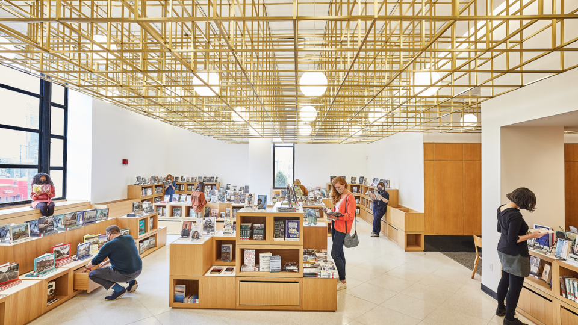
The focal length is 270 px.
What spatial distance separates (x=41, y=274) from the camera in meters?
3.99

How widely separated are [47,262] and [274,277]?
3.45 m

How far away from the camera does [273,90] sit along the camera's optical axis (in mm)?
6059

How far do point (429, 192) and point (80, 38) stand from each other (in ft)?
25.9

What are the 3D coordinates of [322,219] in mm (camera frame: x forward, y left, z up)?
(8617, -1061, -1826)

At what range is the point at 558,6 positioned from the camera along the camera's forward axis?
12.4ft

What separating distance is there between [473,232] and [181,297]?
7.45 meters

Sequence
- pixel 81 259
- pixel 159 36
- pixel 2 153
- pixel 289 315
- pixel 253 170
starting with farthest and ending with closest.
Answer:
pixel 253 170 > pixel 2 153 > pixel 81 259 > pixel 289 315 > pixel 159 36

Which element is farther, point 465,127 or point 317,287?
point 465,127

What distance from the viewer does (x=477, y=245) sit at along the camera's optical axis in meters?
5.43

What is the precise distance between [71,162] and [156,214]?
3516 mm

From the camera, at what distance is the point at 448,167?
745cm

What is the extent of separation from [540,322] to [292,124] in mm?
6202

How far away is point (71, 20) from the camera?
7.39 ft

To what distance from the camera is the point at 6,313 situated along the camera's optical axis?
3285mm

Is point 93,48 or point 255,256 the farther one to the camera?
point 255,256

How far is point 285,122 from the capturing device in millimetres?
8586

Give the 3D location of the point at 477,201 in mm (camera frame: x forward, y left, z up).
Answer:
(7414, -5157, -1077)

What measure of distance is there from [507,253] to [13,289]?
648 centimetres

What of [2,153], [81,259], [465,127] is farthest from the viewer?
[2,153]

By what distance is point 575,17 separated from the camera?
85.0 inches

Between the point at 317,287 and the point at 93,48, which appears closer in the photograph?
the point at 93,48

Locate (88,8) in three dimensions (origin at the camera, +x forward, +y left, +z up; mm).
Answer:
(6000, 4439, 3401)
